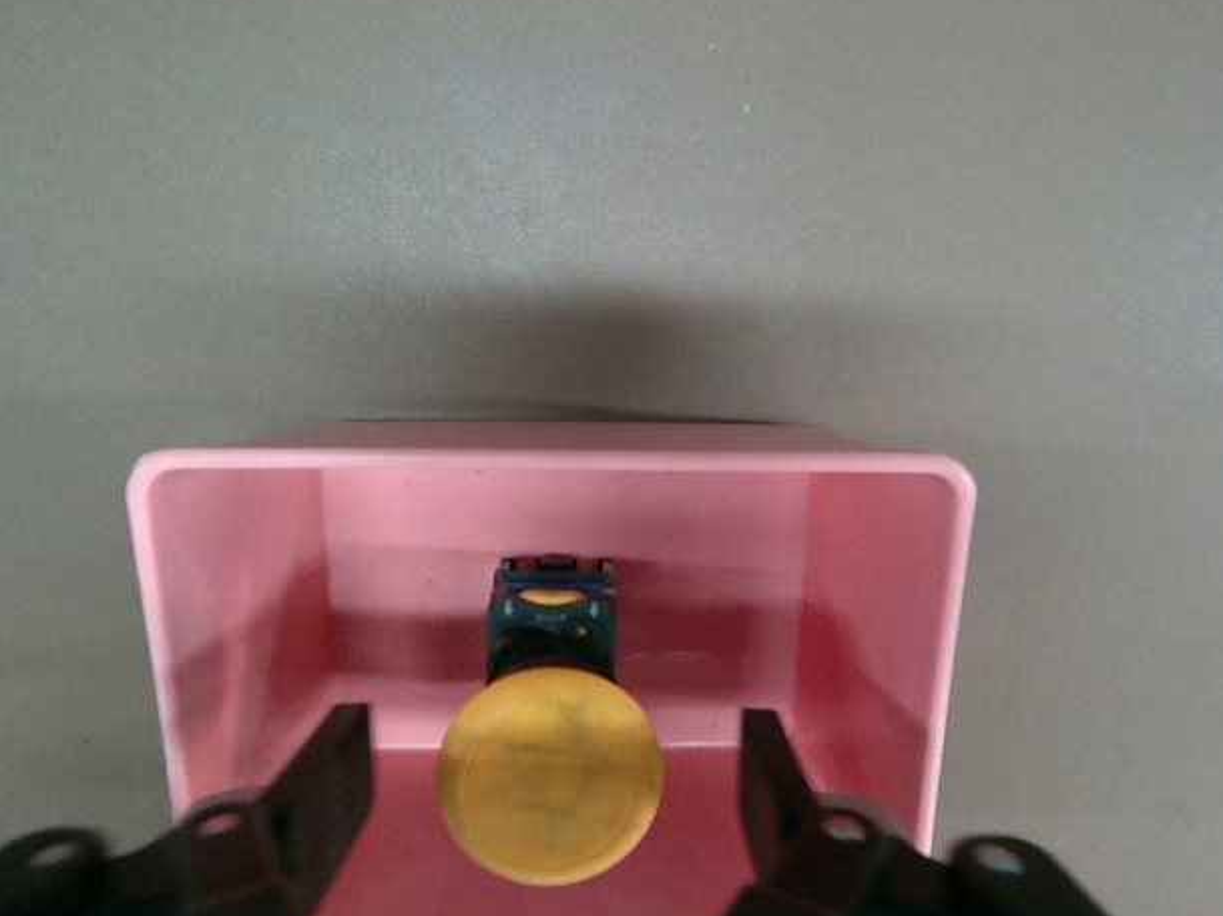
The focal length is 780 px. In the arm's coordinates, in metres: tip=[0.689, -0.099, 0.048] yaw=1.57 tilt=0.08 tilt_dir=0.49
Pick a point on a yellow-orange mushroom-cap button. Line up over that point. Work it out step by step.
Yellow-orange mushroom-cap button: pixel (553, 780)
Going straight down, the gripper lands at: (562, 740)
Error right in the image ≈ 0.000 m
Error up in the image ≈ 0.011 m, ignoring height (the point only appears below the landing spot because of the viewpoint)
Image right, in the arm's axes = (cos(yaw), sin(yaw)) = (cos(1.57), sin(1.57)) = (0.001, 1.000)
Image up, in the arm's axes = (-sin(yaw), cos(yaw)) = (-1.000, 0.001)
Move = error right * image right + error up * image up = 0.000 * (0.001, 1.000) + 0.011 * (-1.000, 0.001) = (-0.011, 0.000) m
Goal = tip + move = (0.689, -0.099) + (-0.011, 0.000) = (0.678, -0.099) m
Distance to move = sqrt((-0.011)^2 + 0.000^2) = 0.011 m
Lined up to begin with (within 0.02 m)? 0.011 < 0.02, so yes
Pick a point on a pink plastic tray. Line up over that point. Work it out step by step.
Pink plastic tray: pixel (882, 573)
Going straight down, the gripper lands at: (562, 740)
Error right in the image ≈ 0.070 m
Error up in the image ≈ 0.032 m
Image right, in the arm's axes = (cos(yaw), sin(yaw)) = (cos(1.57), sin(1.57)) = (0.001, 1.000)
Image up, in the arm's axes = (-sin(yaw), cos(yaw)) = (-1.000, 0.001)
Move = error right * image right + error up * image up = 0.070 * (0.001, 1.000) + 0.032 * (-1.000, 0.001) = (-0.032, 0.070) m
Goal = tip + move = (0.689, -0.099) + (-0.032, 0.070) = (0.657, -0.029) m
Distance to move = sqrt((-0.032)^2 + 0.070^2) = 0.077 m
Lined up to begin with (within 0.02 m)? 0.077 >= 0.02, so no
